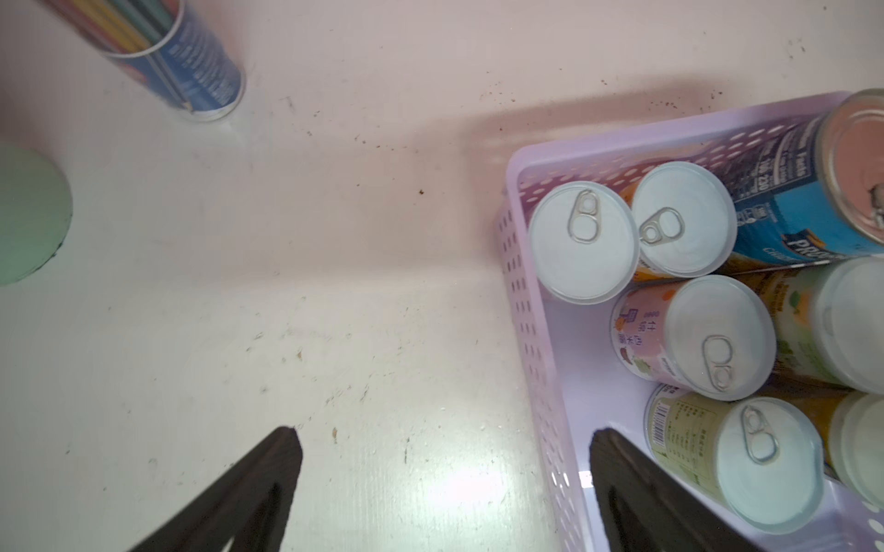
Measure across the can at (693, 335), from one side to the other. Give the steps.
Real size ~ 7.3 cm
Opposite edges: (679, 386), (710, 275)
Size in the image = sqrt((710 - 679)**2 + (386 - 275)**2) = 115 px
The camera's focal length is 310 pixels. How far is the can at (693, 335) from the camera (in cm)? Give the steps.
Depth = focal length * real size / size in the image = 310 * 7.3 / 115 = 19.7 cm
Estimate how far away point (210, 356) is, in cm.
23.9
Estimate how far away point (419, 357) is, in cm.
24.8
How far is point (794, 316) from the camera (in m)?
0.197
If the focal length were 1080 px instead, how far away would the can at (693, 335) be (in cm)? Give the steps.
Depth = focal length * real size / size in the image = 1080 * 7.3 / 115 = 68.6 cm
